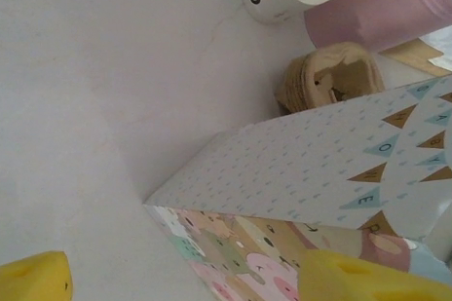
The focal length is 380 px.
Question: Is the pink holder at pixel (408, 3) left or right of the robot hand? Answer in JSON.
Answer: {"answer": "right"}

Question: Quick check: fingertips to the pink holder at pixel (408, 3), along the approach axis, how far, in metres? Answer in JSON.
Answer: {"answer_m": 0.315}

